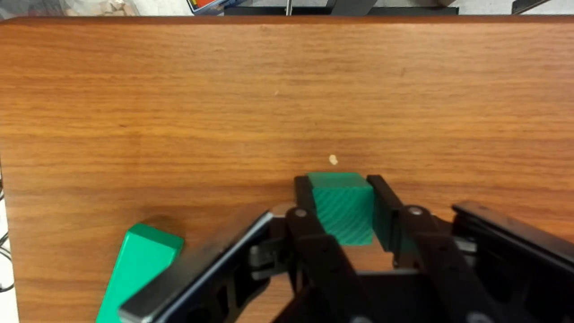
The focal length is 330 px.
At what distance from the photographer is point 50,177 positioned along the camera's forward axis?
0.191 m

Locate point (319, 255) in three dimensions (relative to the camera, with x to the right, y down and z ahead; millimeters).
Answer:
(9, 27, 95)

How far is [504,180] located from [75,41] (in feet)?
0.821

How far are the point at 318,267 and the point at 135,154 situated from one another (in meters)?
0.141

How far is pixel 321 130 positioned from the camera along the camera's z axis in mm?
185

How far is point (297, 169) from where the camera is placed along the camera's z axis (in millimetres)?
188

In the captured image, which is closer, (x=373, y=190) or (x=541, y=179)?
(x=373, y=190)

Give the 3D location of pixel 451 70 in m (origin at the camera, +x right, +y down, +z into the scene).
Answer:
(0.089, -0.050, 0.178)

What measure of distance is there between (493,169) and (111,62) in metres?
0.221

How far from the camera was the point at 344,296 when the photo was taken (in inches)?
3.02

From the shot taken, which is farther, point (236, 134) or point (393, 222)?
point (236, 134)

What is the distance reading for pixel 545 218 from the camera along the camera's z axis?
0.627 feet

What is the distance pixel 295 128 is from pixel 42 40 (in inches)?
5.71

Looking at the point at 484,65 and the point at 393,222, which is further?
the point at 484,65

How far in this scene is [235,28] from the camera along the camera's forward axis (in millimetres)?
176

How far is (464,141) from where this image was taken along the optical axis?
184 mm

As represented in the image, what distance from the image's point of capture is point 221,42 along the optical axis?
0.583 ft

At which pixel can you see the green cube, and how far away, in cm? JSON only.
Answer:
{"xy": [343, 215], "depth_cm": 15.9}
